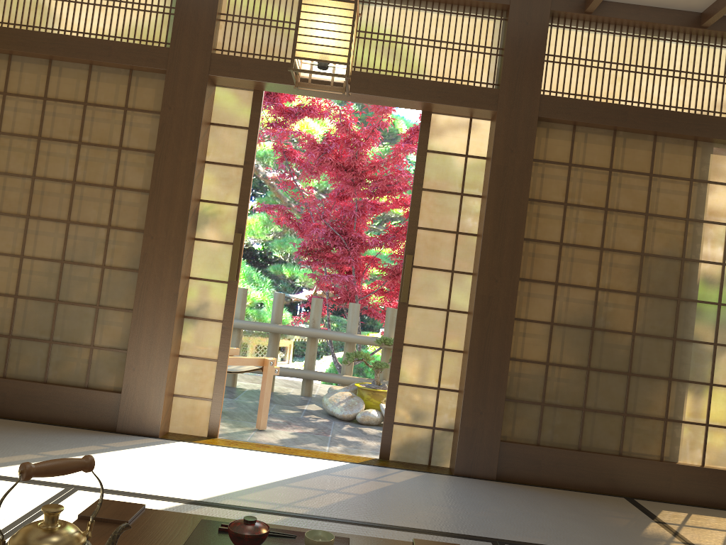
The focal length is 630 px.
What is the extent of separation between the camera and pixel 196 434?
398cm

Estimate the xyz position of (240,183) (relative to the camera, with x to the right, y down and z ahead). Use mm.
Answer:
(-786, -572, 4041)

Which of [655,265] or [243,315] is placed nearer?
[655,265]

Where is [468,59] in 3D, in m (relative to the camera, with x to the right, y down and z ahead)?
(0.66, -1.34, 3.96)

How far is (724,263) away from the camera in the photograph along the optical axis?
3912mm

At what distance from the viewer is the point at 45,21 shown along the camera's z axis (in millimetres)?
3966

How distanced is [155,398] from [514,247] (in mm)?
2352

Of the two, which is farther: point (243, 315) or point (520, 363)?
point (243, 315)

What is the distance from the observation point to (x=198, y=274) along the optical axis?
4.02 m

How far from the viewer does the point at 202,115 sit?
3.85 meters

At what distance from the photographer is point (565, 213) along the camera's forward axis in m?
3.92

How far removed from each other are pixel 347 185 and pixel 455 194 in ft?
8.95

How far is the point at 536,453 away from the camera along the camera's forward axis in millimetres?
3822

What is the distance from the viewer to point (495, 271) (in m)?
3.82

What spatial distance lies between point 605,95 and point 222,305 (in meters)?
2.76

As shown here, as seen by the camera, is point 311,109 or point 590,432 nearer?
point 590,432

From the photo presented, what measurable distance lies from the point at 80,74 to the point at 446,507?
3.36 metres

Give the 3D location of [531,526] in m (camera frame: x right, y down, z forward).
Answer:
(0.80, 1.21, 3.01)

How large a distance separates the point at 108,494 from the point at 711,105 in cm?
405

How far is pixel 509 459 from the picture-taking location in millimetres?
3819

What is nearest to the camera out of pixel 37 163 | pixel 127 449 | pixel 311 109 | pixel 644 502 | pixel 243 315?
pixel 127 449

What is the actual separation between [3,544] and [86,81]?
11.6 feet

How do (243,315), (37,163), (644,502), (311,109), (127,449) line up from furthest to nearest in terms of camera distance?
(311,109) > (243,315) > (37,163) > (644,502) > (127,449)
